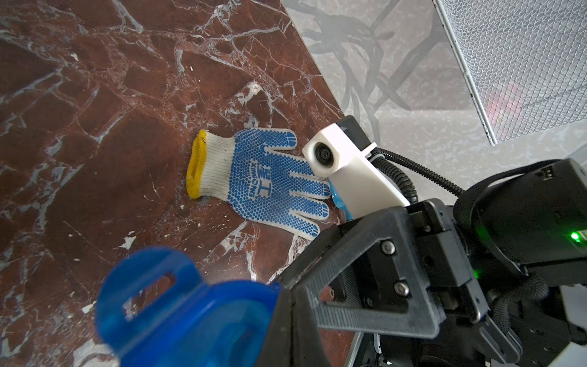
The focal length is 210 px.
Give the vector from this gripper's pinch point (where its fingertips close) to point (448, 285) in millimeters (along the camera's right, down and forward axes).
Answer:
(85, 2, 16)

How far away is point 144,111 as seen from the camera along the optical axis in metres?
0.215

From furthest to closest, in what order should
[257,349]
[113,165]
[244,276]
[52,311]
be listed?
[244,276] → [113,165] → [52,311] → [257,349]

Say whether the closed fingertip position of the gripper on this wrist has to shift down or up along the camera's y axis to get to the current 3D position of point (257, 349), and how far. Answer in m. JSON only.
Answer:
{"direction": "down", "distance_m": 0.023}

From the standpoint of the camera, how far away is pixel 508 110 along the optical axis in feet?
0.951

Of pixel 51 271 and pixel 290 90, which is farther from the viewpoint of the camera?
pixel 290 90

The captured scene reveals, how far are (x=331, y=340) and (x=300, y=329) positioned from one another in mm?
288

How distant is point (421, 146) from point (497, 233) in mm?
403

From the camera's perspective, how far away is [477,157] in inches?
16.28

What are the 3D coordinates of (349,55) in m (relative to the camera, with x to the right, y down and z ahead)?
(0.127, -0.261, 0.448)

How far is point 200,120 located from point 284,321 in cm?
23.8

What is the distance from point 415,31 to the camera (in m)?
0.367

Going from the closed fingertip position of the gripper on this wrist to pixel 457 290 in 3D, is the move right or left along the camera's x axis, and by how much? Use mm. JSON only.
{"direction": "right", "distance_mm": 91}

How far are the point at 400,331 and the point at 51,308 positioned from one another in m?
0.238

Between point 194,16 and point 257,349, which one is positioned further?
point 194,16

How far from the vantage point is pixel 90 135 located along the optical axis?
18.4cm

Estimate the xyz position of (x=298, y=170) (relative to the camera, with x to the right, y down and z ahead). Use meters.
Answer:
(0.010, -0.018, 0.318)

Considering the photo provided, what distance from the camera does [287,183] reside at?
301 millimetres

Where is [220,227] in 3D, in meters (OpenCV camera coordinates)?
(-0.082, 0.048, 0.237)

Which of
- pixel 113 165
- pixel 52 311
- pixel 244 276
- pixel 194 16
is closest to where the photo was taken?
pixel 52 311

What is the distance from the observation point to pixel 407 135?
468 mm

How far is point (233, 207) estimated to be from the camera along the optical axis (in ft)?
0.815

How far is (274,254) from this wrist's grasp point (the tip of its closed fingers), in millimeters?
182

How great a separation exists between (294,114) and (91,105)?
0.253m

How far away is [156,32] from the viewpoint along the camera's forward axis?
239 millimetres

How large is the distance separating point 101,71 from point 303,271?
0.841ft

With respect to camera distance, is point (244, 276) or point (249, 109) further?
point (249, 109)
